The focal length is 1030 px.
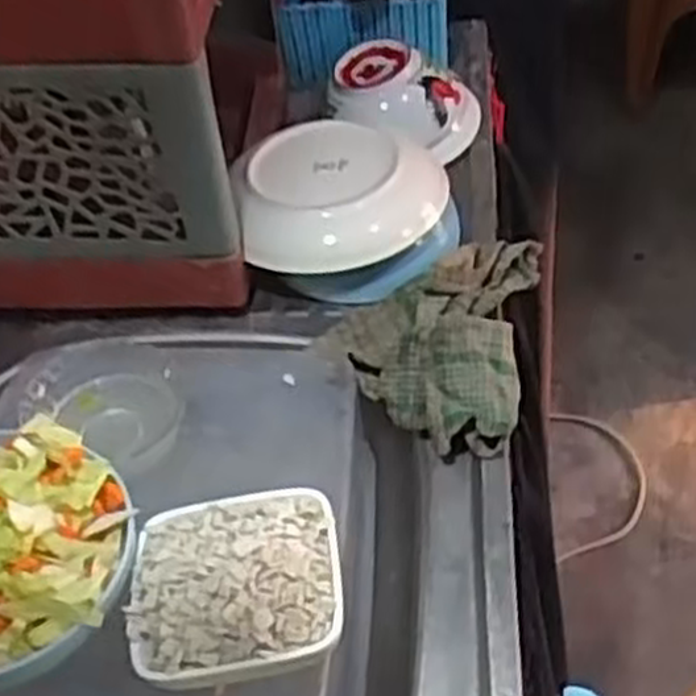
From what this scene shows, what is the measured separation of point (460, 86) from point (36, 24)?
18.07 inches

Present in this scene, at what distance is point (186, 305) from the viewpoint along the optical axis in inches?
35.19

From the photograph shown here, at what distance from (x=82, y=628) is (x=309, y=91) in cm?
69.6

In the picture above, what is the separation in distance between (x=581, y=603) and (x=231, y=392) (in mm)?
982

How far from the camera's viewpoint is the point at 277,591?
1.904 feet

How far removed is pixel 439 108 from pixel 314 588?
56.8cm

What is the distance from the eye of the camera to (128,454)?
29.61 inches

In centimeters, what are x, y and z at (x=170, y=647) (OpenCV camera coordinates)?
(-9.8, 16.8, 57.2)

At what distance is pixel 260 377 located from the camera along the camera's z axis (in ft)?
2.619

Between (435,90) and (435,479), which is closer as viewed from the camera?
(435,479)

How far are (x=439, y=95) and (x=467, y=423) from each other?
41.3cm

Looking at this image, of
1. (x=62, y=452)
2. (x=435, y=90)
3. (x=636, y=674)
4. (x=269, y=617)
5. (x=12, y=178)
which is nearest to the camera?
(x=269, y=617)

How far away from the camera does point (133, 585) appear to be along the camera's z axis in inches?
23.81

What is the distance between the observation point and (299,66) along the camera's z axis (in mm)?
1106

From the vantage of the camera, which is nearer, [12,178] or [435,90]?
[12,178]

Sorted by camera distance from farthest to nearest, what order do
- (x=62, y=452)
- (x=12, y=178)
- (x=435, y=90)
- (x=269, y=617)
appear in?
(x=435, y=90) > (x=12, y=178) > (x=62, y=452) > (x=269, y=617)

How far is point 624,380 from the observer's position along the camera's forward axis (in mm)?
1980

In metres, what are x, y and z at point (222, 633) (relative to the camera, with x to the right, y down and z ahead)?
(-0.069, 0.159, 0.566)

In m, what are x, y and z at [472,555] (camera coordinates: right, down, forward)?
(0.086, 0.143, 0.692)

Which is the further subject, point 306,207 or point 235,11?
point 235,11

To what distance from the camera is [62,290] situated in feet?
2.929

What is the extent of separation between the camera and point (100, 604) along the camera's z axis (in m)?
0.579

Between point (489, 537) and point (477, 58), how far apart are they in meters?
0.642
